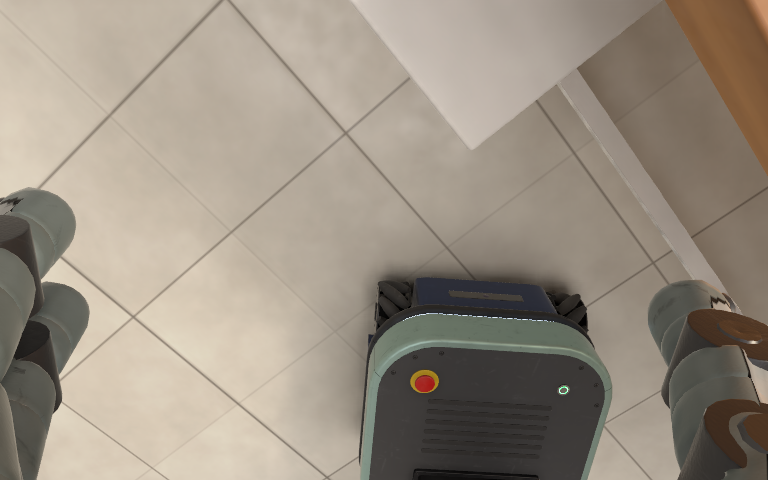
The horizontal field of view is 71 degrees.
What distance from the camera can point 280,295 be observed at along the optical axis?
112.8 centimetres

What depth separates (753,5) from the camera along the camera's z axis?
6.18 inches

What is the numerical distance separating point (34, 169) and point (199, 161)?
0.310m

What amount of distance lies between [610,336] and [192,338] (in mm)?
902

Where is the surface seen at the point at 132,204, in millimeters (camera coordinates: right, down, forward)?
(-484, -68, 1046)

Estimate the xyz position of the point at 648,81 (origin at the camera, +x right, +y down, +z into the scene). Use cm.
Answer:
(46.8, -28.1, 96.2)

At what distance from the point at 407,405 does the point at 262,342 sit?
0.393 meters

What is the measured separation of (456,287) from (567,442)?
337 mm

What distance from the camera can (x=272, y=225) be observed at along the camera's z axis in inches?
41.94

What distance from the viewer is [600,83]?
3.157 ft

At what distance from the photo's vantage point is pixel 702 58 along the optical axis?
0.206 metres

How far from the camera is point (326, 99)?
97.0cm

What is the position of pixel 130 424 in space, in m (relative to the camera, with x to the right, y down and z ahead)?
(-0.588, 0.428, 1.261)

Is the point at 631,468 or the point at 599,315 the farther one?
the point at 631,468

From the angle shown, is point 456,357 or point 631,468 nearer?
point 456,357

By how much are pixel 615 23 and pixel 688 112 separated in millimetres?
618

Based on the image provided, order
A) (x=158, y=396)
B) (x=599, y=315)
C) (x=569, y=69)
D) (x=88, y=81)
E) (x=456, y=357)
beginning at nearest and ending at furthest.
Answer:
(x=569, y=69) < (x=456, y=357) < (x=88, y=81) < (x=599, y=315) < (x=158, y=396)

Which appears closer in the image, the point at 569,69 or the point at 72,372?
the point at 569,69

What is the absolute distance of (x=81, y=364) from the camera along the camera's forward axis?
3.914ft

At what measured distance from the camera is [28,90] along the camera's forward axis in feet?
3.147

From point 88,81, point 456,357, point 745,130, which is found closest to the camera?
point 745,130

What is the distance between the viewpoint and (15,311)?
0.084 meters

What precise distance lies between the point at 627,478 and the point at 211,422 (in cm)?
101.8
